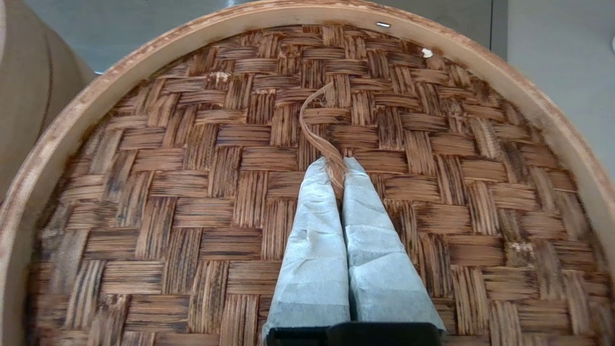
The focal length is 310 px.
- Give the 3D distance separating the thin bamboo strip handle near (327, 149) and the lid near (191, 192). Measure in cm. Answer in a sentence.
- The segment joining the thin bamboo strip handle near (327, 149) and the lid near (191, 192) has a length of 6.3 cm.
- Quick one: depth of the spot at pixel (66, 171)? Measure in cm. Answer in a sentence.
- The range from the camera to the spot at pixel (66, 171) is 14.2 cm.
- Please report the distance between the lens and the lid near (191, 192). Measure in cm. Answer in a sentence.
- Measured from the camera, the lid near (191, 192) is 13.6 cm away.
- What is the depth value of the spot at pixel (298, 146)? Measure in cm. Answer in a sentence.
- The camera sees the spot at pixel (298, 146) at a depth of 14.4 cm.
